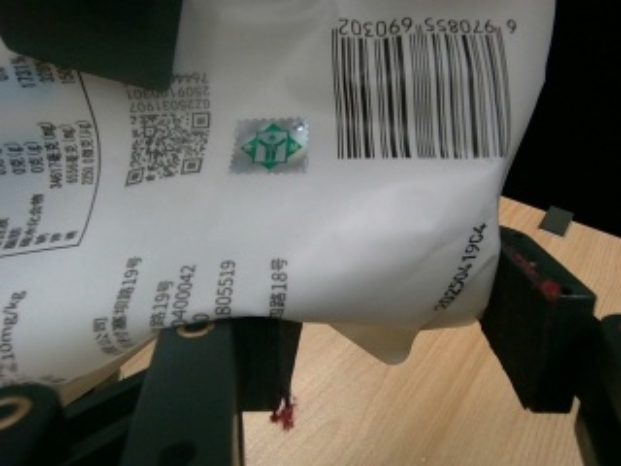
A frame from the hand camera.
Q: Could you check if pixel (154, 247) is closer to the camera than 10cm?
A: yes
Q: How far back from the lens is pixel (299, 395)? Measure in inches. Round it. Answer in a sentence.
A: From where the picture was taken, pixel (299, 395) is about 8in away.
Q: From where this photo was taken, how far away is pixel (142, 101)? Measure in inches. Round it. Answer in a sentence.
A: Looking through the camera, pixel (142, 101) is about 3in away.
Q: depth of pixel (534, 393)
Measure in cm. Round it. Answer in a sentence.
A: The distance from the camera to pixel (534, 393) is 7cm.
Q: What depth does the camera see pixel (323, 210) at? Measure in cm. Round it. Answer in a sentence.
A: The estimated depth of pixel (323, 210) from the camera is 6cm.
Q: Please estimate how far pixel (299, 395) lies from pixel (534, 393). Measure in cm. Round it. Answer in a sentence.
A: Measured point to point, pixel (299, 395) and pixel (534, 393) are 16cm apart.
